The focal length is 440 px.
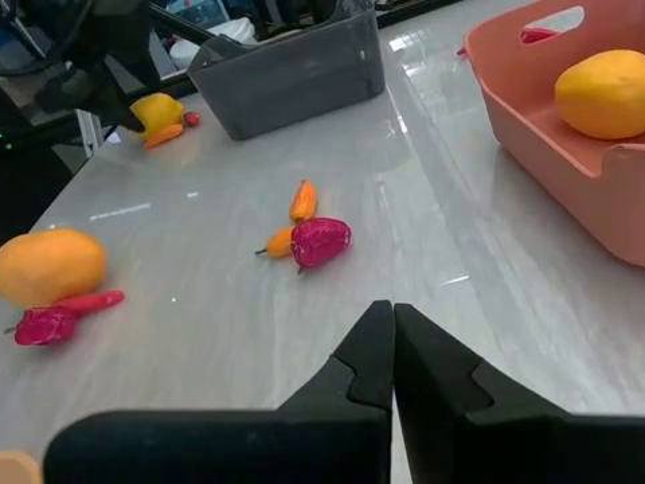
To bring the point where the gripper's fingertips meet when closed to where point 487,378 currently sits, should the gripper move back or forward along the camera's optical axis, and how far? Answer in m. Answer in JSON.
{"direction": "back", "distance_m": 0.042}

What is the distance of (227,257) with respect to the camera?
32.7 centimetres

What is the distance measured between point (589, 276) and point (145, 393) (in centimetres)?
25.0

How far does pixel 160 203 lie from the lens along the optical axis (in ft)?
1.42

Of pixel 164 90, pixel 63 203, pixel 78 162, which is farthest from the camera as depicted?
pixel 78 162

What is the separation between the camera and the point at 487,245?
252 mm

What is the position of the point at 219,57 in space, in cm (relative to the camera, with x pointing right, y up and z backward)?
(-11.7, 21.2, -51.1)

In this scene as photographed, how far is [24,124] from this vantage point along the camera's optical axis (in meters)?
0.77

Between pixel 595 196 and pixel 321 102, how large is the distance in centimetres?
31.5

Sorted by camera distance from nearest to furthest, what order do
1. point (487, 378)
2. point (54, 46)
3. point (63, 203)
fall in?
point (487, 378) → point (54, 46) → point (63, 203)

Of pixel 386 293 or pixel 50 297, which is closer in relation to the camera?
pixel 386 293

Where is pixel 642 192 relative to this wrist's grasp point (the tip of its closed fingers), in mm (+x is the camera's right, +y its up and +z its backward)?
(110, 39, -57)

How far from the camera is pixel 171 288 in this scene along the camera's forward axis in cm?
32.1

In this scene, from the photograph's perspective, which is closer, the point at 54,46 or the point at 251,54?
the point at 251,54

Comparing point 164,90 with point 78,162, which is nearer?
point 164,90

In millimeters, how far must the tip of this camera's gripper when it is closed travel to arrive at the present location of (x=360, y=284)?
155

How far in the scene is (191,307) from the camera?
0.978 feet

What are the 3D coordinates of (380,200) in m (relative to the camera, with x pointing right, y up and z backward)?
(0.043, 0.030, -0.317)

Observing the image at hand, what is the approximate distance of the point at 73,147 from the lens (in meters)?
0.75

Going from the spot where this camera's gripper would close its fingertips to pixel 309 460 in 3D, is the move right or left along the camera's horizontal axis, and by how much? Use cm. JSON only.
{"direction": "left", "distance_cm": 2.0}

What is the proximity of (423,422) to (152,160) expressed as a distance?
516 mm

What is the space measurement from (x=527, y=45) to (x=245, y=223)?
0.815 feet

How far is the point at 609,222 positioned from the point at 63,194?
0.55 m

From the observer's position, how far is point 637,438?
0.03 metres

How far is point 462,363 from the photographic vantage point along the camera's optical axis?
0.07 meters

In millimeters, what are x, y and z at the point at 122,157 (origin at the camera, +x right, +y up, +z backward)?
(-250, 106, -567)

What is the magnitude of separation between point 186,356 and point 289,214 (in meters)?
0.13
